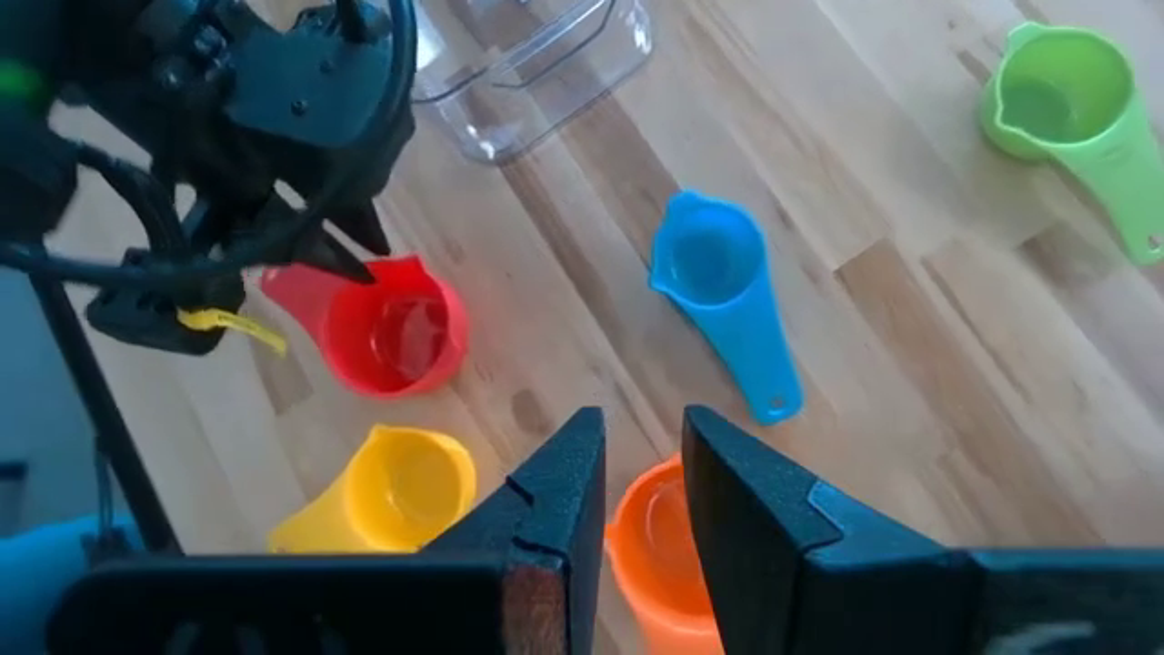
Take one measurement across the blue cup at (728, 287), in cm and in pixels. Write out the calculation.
True size ≈ 11.5 cm
Endpoints: (668, 211), (794, 371)
Apparent size = √((794 − 668)² + (371 − 211)²) = 204 px
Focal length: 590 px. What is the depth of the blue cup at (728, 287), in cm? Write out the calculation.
Depth = focal length × true size / apparent size = 590 × 11.5 / 204 = 33.3 cm
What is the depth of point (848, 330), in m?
0.342
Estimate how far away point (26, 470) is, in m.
1.289
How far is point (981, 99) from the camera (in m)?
0.345
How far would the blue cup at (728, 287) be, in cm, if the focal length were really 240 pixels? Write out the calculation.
Depth = focal length × true size / apparent size = 240 × 11.5 / 204 = 13.5 cm
